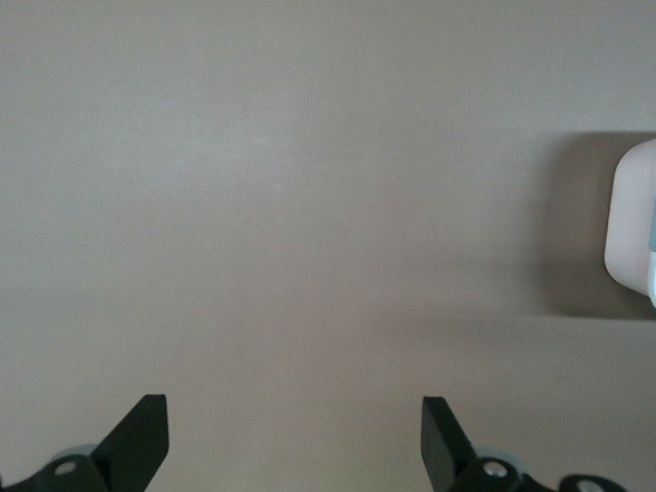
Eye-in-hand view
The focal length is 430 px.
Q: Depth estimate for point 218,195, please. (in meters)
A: 0.614 meters
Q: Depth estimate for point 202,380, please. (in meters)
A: 0.650 meters
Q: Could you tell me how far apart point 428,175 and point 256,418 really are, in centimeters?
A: 44.3 centimeters
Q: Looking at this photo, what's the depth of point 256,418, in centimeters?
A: 65.4 centimeters
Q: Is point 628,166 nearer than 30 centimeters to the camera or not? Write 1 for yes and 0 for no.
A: 0
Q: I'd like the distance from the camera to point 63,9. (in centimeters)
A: 59.1 centimeters
